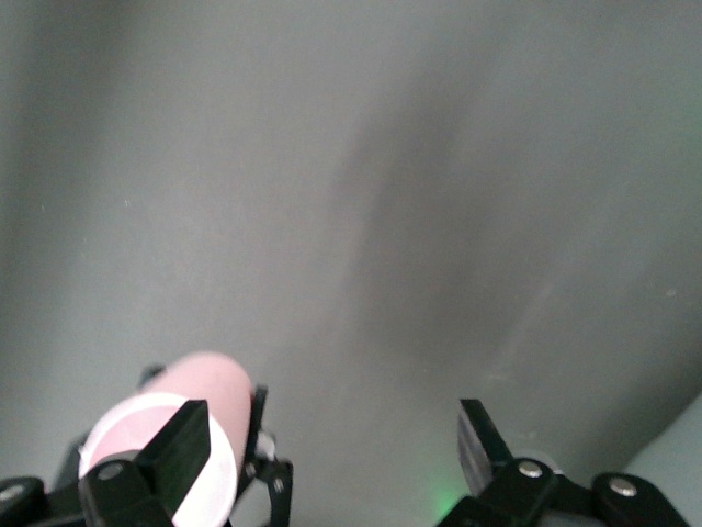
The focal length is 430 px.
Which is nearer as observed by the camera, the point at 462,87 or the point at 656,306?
the point at 462,87

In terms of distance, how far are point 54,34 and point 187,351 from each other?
430mm

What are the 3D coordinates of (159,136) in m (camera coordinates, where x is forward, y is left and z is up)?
(0.518, 0.239, 0.158)

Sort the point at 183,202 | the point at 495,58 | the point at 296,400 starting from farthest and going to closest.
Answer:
the point at 296,400 → the point at 183,202 → the point at 495,58

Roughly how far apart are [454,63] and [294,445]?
2.049ft

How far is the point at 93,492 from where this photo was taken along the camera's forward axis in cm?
9.7

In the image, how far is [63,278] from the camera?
58.0 cm

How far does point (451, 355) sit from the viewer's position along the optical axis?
0.661 meters

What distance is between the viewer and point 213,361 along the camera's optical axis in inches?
10.23

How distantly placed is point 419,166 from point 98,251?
0.444 metres

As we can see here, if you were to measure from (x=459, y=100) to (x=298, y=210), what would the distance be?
0.801ft

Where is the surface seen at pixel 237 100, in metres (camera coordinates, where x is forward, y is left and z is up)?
(0.507, 0.140, 0.198)

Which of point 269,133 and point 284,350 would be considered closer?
point 269,133

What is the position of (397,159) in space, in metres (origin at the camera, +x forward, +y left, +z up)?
(0.544, -0.056, 0.135)

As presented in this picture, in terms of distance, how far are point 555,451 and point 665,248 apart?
394mm

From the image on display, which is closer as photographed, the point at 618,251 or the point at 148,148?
the point at 148,148

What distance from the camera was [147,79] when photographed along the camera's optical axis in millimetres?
494

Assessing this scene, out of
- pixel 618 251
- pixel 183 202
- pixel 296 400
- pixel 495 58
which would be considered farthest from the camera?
pixel 296 400

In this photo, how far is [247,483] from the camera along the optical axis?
0.318 meters

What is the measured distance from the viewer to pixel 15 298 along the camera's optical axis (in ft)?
1.928

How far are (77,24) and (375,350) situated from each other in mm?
556

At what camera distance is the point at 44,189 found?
1.748ft

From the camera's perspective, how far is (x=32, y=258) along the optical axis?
0.567 metres
